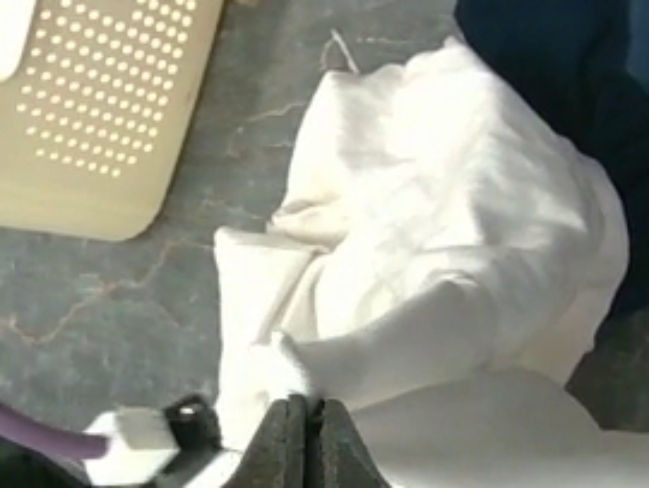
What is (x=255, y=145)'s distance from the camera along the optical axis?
1.981ft

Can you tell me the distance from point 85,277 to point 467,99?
34.3 cm

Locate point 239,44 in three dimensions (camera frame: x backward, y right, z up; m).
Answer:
(-0.622, -0.055, 0.129)

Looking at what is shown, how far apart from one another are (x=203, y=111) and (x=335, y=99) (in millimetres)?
153

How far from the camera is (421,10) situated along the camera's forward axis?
1.813ft

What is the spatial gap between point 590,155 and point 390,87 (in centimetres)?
10.7

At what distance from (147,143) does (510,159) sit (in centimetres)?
27.2

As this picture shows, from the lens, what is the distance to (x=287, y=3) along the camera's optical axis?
1.988ft

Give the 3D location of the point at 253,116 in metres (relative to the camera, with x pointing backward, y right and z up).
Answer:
(-0.608, -0.045, 0.080)

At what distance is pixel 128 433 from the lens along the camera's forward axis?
255mm

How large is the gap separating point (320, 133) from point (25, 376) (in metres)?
0.329

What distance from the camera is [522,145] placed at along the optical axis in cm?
41.2

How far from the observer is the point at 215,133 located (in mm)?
624

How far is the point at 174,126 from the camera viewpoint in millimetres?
613

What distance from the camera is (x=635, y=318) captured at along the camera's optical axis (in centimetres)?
46.3

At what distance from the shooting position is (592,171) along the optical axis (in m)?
0.418

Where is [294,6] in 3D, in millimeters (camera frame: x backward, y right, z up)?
(-602, -19, 148)
